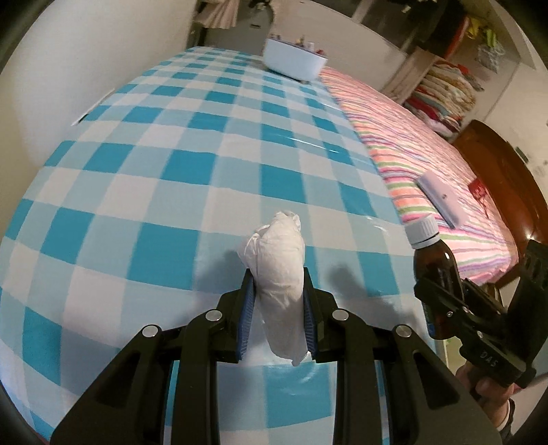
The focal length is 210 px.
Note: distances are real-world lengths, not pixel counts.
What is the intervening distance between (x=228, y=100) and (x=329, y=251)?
1.078ft

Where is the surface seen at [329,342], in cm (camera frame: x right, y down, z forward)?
(2.0, 4.2, 6.6)

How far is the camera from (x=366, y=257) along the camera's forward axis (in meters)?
0.231

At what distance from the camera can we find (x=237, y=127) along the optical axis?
29.8 centimetres

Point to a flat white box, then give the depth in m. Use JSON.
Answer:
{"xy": [440, 195], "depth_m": 0.353}

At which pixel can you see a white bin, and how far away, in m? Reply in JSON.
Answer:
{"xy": [295, 60], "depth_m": 0.502}

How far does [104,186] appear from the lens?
0.169 metres

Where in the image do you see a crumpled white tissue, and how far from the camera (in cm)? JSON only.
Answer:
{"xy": [283, 274], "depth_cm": 10.0}

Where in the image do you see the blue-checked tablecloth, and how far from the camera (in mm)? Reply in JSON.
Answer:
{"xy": [171, 171], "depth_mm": 210}

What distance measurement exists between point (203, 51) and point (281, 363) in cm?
93.1

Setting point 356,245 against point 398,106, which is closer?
point 356,245

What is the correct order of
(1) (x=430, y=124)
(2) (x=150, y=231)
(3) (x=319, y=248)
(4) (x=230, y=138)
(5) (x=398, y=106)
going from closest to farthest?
(2) (x=150, y=231) < (3) (x=319, y=248) < (4) (x=230, y=138) < (5) (x=398, y=106) < (1) (x=430, y=124)

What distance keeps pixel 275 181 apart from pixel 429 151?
0.865 m

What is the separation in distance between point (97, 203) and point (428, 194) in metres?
0.575

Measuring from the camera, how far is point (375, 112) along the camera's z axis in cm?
67.1

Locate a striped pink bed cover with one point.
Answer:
(428,147)

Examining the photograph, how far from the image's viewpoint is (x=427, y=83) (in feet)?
5.578

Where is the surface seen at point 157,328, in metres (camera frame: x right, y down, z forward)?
(-0.046, 0.040, 0.066)

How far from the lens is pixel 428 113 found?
1.764m

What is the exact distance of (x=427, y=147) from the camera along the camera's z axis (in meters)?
0.740

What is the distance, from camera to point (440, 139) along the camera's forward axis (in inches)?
50.47

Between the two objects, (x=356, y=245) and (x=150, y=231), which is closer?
(x=150, y=231)
